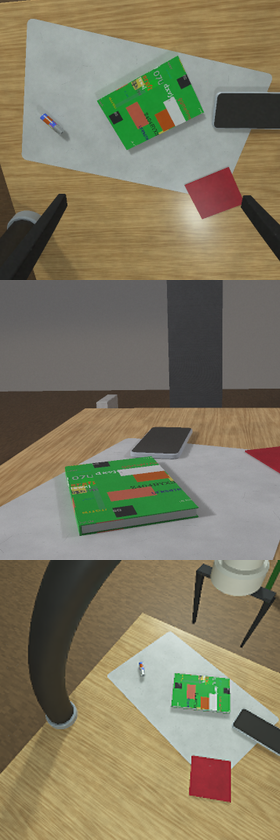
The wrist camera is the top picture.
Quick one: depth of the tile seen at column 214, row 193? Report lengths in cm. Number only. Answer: 43.4
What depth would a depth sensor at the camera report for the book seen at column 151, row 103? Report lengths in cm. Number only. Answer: 34.6
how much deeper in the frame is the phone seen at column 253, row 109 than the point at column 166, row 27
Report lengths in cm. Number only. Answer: 4.9
